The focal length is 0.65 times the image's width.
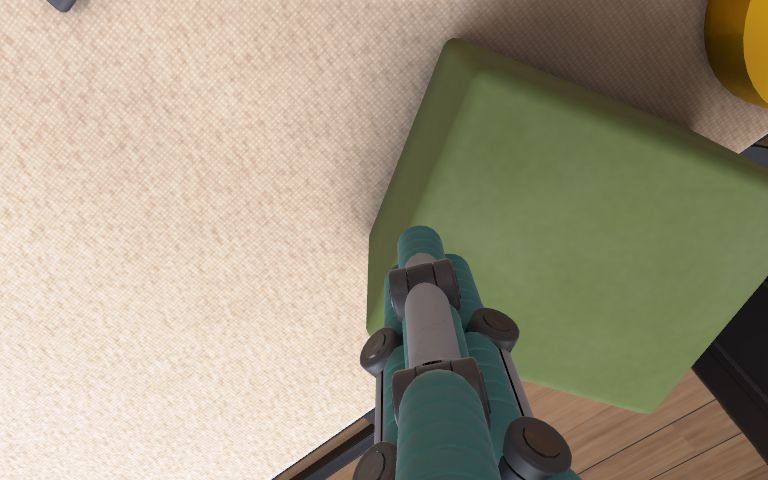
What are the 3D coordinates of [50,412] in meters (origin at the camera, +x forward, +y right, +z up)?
(0.419, -0.278, -0.144)

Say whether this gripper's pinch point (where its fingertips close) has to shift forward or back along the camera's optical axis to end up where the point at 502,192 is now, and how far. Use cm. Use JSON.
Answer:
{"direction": "forward", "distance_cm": 3.8}

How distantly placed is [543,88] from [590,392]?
16.4cm

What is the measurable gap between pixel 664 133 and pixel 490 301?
0.10m

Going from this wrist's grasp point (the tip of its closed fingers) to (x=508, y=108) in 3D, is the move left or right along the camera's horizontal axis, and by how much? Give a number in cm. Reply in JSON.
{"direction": "right", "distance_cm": 3.4}

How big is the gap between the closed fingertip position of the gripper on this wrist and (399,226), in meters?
0.07

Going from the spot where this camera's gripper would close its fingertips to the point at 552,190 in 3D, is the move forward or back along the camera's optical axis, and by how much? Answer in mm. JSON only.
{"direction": "forward", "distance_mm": 38}

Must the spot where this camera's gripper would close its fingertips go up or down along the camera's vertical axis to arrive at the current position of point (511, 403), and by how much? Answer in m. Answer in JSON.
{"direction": "down", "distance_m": 0.026}

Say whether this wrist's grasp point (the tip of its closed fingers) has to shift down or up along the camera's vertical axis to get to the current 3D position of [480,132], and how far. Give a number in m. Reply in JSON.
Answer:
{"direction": "up", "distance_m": 0.057}

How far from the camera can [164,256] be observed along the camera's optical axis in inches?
13.79

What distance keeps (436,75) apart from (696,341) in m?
0.19

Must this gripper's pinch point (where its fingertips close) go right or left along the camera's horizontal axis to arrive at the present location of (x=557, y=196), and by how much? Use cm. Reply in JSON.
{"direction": "right", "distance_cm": 5.9}

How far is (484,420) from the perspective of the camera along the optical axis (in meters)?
0.09

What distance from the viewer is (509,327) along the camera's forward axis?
0.479ft

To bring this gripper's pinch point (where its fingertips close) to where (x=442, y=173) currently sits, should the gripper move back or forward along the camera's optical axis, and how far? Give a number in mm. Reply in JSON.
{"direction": "forward", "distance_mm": 34}

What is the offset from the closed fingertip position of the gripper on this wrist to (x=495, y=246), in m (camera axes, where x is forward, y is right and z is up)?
(0.050, 0.035, 0.011)

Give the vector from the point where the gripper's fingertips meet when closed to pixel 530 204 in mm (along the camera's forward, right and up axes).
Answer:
(40, 48, 29)

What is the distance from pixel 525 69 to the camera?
0.25m

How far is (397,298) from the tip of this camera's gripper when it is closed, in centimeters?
4.1

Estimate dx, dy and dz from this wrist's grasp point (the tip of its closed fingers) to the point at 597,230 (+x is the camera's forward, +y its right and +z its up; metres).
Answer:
(0.047, 0.079, 0.018)
